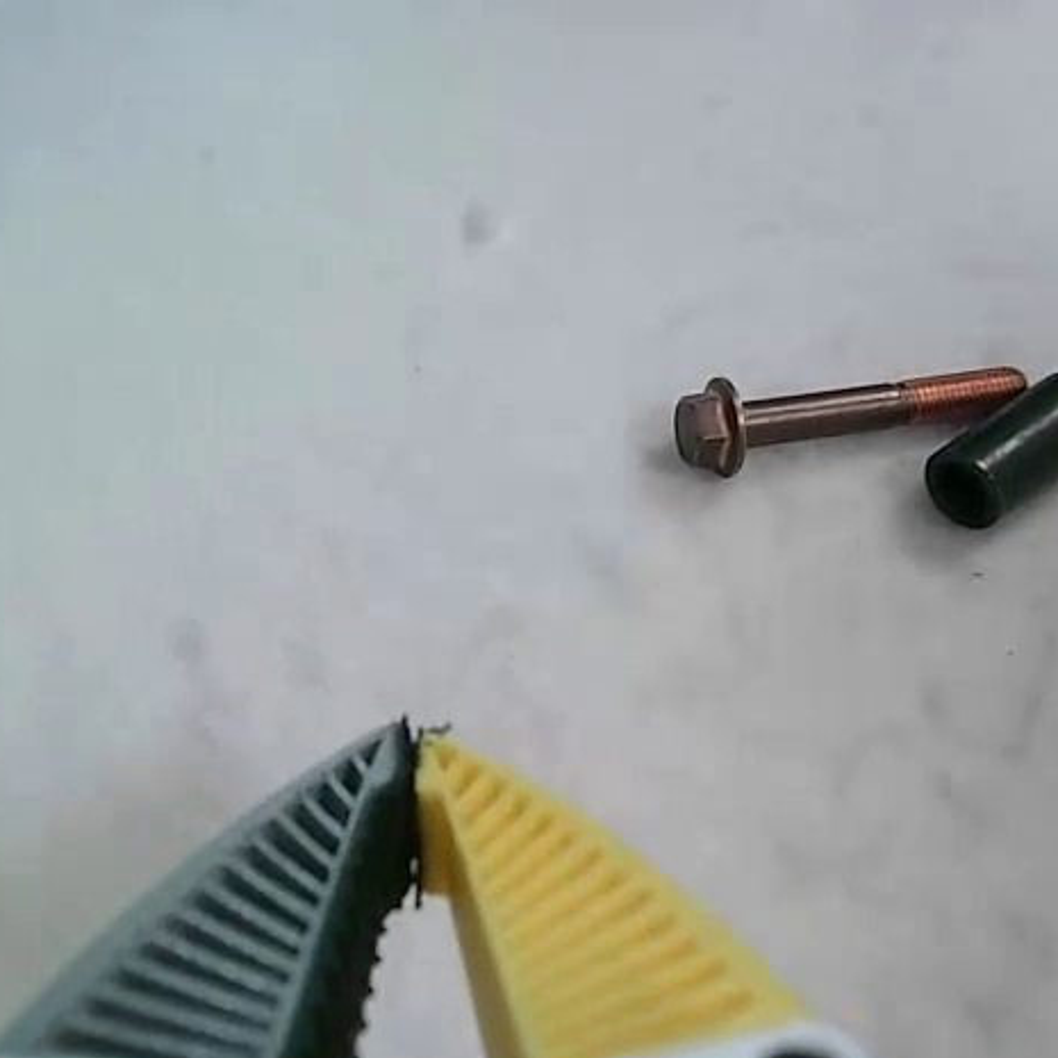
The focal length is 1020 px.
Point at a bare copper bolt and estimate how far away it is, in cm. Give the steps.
Position in the image: (717, 426)
Opposite edges: (674, 429), (972, 419)
Size in pixels = √((972 - 674)² + (429 - 419)²) = 298 px
True size ≈ 6.4 cm
Distance from the camera = focal length × true size / size in pixels = 1020 × 6.4 / 298 = 21.9 cm
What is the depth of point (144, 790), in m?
0.194
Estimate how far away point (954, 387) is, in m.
0.218
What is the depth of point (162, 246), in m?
0.266
